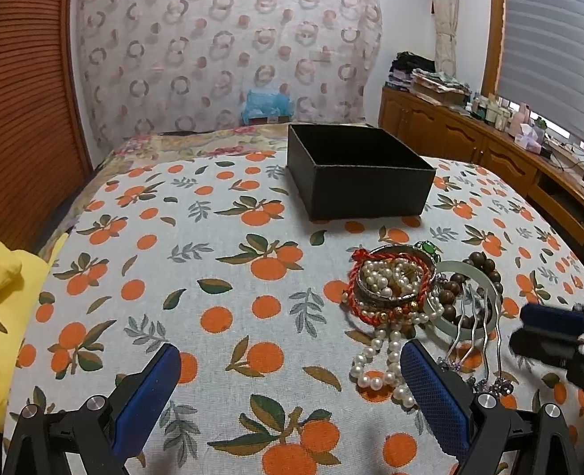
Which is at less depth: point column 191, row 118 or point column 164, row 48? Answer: point column 164, row 48
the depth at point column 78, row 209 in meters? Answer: 0.66
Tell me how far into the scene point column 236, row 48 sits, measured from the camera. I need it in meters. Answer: 1.63
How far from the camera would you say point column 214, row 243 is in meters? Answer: 0.23
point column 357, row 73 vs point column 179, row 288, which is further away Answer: point column 357, row 73
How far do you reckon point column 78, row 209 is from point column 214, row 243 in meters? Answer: 0.75
